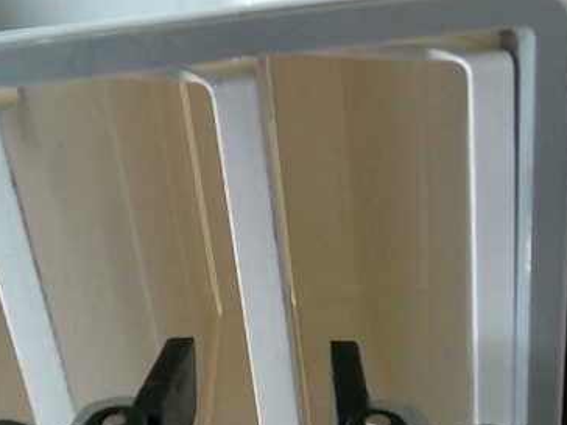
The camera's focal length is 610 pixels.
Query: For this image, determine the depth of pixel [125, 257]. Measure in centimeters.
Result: Around 26.3cm.
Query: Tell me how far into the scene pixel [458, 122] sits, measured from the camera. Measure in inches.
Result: Around 6.9in.
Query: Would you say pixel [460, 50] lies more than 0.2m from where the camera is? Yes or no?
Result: No.
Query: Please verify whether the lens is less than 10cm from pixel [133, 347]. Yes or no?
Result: No.
